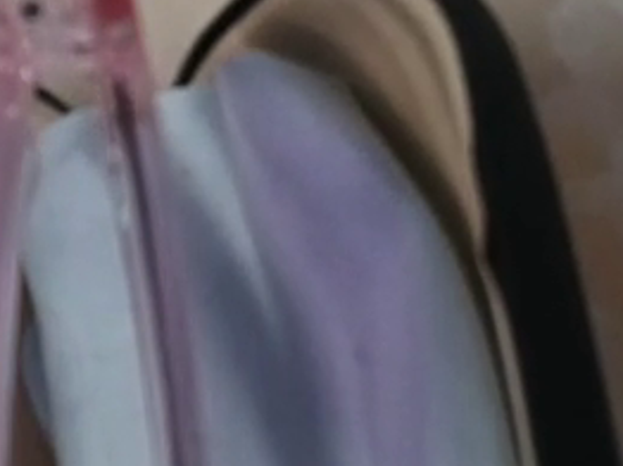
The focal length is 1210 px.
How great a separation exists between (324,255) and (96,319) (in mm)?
35

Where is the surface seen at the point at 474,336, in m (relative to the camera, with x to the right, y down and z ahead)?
(0.016, 0.010, 0.120)

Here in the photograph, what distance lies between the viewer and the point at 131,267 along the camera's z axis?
5.72 inches

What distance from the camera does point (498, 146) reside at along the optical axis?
0.113 meters

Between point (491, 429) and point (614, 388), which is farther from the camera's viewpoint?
point (614, 388)

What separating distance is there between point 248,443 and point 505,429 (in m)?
0.031

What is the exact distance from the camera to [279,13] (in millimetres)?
135

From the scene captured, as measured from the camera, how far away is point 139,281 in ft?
0.468

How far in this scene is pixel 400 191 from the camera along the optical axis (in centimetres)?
12.4

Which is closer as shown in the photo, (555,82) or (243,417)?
(243,417)

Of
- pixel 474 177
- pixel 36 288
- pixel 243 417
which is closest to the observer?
pixel 474 177

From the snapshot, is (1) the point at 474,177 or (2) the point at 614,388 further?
(2) the point at 614,388

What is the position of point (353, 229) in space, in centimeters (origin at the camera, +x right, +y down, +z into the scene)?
(0.4, 0.0, 12.8)

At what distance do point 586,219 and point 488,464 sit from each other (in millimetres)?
53

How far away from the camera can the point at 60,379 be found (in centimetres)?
15.1

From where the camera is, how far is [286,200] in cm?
13.5

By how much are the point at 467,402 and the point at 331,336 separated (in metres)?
0.019

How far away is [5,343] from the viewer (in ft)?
0.499

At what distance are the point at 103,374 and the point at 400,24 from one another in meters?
0.059

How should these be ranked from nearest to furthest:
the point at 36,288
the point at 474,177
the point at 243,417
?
1. the point at 474,177
2. the point at 243,417
3. the point at 36,288

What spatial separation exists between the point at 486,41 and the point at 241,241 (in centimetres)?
3.9

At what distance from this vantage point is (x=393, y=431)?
4.91 inches

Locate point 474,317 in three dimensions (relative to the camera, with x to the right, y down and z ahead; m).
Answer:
(0.016, 0.008, 0.120)
